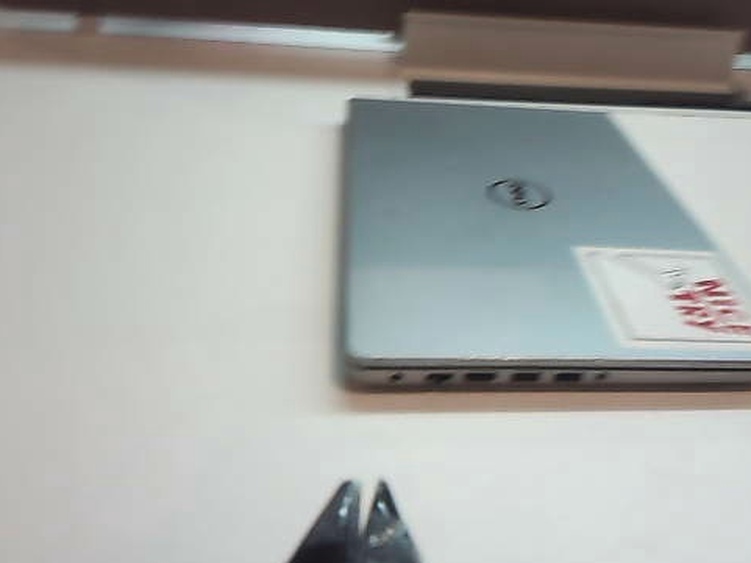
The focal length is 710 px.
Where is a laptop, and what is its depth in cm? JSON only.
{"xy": [519, 254], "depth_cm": 40.5}
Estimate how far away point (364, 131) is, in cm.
53.6
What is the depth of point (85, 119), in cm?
55.3
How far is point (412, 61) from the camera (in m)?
0.74
